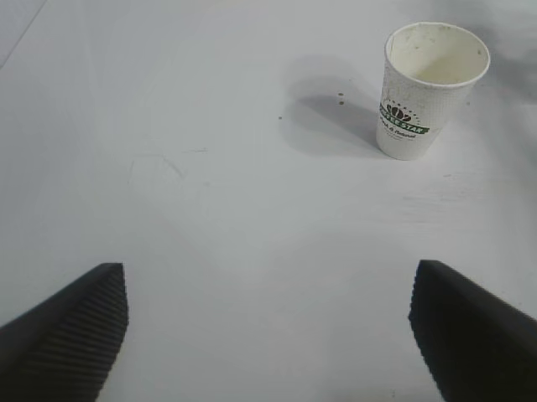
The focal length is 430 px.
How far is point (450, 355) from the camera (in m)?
0.103
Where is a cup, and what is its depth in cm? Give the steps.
Location: (437, 60)
Edges: (376, 134), (458, 27)
Size in the image = sqrt((458 - 376)^2 + (134 - 27)^2) = 135 px
Physical size ≈ 12.0 cm
Depth = focal length * physical size / size in the image = 430 * 12.0 / 135 = 38.2 cm
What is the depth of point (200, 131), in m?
0.470
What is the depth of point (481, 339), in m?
0.090
